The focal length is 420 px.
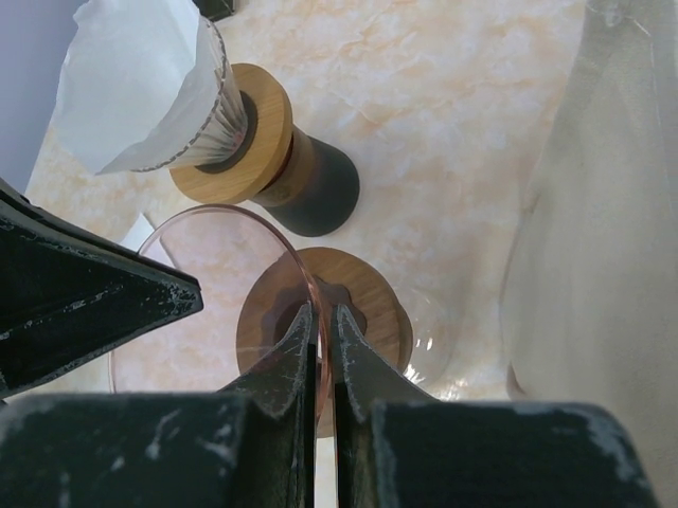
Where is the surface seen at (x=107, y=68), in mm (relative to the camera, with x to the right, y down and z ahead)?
(-120, -99, 214)

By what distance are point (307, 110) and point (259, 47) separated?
12.1 centimetres

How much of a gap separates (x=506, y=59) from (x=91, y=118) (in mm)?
319

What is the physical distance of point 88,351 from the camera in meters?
0.170

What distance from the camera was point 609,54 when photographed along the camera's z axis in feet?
0.359

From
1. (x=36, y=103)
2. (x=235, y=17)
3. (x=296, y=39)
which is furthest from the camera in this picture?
(x=36, y=103)

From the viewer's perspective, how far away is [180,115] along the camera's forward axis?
197mm

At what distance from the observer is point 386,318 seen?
200 millimetres

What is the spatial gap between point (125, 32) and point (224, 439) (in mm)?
244

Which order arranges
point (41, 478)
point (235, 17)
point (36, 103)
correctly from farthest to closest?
point (36, 103) → point (235, 17) → point (41, 478)

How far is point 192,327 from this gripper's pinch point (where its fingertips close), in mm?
81

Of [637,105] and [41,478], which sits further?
[637,105]

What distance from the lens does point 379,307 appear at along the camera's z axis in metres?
0.202

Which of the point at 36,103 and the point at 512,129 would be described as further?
the point at 36,103

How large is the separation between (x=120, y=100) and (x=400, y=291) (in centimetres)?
24.5

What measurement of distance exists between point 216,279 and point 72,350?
0.064 m

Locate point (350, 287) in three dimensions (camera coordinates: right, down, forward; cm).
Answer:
(0.6, 1.5, 21.0)

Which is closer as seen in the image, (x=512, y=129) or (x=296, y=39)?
(x=512, y=129)

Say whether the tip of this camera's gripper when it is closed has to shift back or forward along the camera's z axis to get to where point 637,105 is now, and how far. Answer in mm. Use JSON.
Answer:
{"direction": "back", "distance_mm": 48}

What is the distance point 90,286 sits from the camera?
166 mm

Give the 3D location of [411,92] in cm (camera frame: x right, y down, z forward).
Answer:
(6.8, -15.3, 38.4)

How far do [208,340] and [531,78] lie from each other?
1.056 feet

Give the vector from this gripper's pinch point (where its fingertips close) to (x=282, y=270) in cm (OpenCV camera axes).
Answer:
(-2.2, -1.4, 4.2)

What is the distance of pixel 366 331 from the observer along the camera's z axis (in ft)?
0.663

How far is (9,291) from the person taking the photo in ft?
0.494

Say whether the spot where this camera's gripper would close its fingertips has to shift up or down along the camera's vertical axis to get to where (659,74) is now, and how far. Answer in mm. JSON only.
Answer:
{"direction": "up", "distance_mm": 58}

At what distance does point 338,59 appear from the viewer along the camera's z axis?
428 millimetres
